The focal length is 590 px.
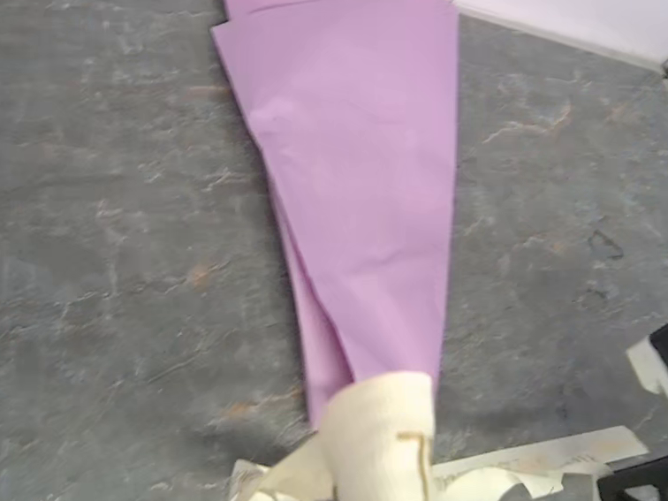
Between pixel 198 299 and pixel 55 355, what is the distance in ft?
0.338

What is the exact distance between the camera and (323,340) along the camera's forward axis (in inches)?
17.68

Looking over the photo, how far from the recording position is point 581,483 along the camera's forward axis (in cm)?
52.9

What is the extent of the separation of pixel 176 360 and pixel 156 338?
2.0 centimetres

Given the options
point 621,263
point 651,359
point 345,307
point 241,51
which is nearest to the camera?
point 651,359

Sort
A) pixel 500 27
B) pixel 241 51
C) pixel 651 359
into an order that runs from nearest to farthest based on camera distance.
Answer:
pixel 651 359, pixel 241 51, pixel 500 27

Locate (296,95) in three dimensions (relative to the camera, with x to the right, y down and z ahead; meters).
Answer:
(-0.033, -0.130, 0.521)

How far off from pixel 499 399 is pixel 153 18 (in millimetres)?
450

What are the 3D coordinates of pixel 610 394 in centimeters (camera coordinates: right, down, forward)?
(26.2, 12.5, 58.0)

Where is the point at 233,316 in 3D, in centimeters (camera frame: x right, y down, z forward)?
(-7.7, 4.6, 46.2)

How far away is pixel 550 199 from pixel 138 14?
46.4 cm

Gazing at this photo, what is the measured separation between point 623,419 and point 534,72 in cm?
39.9

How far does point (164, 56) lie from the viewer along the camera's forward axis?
530mm

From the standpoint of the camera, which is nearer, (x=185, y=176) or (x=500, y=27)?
(x=185, y=176)

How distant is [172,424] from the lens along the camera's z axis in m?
0.415

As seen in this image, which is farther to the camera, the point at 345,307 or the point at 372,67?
the point at 372,67

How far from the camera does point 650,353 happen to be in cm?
38.1

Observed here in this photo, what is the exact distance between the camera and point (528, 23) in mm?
787

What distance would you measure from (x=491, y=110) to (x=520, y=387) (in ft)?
0.983

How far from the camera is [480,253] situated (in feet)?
1.929

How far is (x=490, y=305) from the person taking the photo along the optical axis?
566 mm

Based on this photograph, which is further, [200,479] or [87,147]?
[87,147]

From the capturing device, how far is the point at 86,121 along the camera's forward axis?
47.5cm
